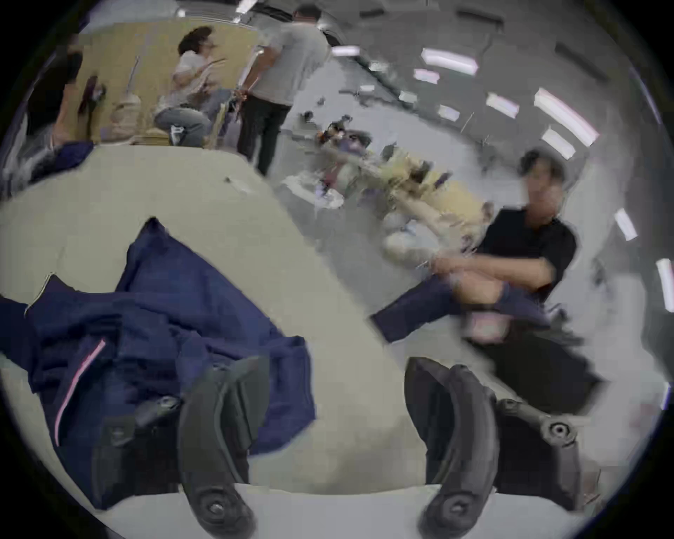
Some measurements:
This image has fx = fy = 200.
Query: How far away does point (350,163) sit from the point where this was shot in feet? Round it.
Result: Somewhere near 11 ft.
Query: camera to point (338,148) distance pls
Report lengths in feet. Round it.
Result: About 12 ft.
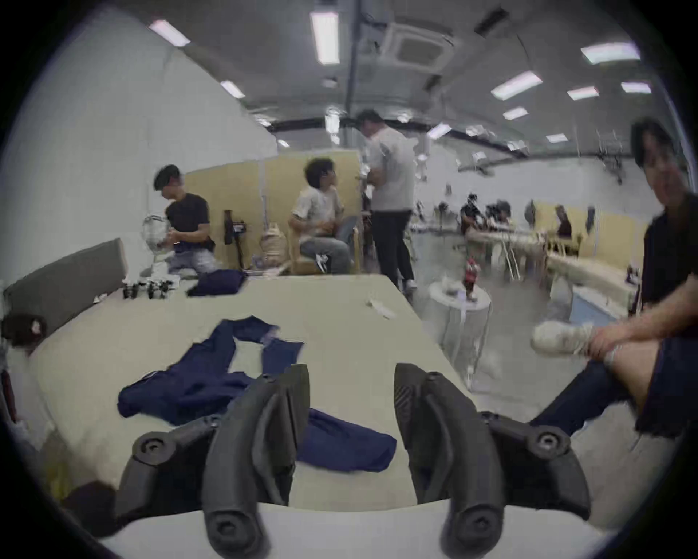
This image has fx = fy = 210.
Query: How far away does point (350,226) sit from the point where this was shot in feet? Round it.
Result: Somewhere near 5 ft.
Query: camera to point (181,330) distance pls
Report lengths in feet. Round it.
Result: About 2 ft.
